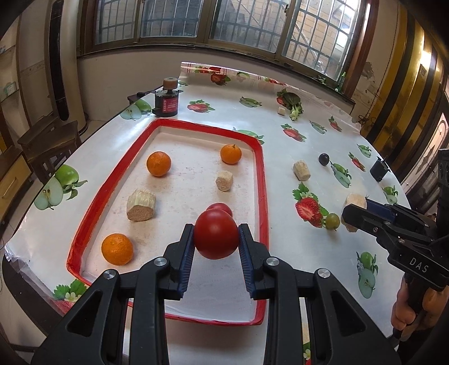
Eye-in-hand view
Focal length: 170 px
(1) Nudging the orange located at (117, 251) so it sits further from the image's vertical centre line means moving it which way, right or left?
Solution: left
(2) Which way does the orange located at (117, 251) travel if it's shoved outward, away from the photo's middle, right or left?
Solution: left
